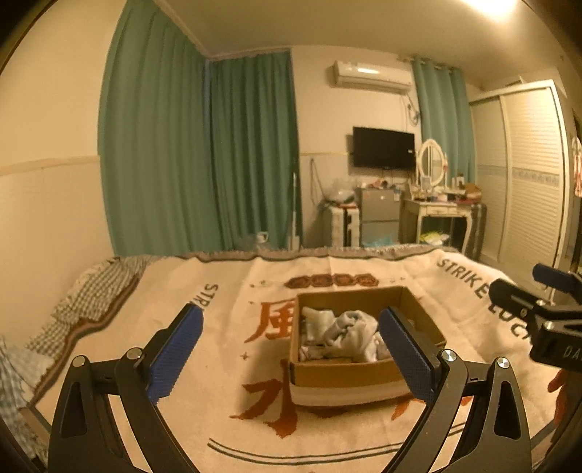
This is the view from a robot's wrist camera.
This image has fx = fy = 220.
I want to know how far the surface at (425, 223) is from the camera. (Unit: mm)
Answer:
2053 mm
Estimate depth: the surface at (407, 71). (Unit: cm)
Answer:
166.4 cm
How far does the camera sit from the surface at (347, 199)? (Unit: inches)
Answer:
76.6 in
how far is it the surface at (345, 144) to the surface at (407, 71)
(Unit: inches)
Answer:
49.0 in
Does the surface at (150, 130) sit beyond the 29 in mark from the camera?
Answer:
Yes
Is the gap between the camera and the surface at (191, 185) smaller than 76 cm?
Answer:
No
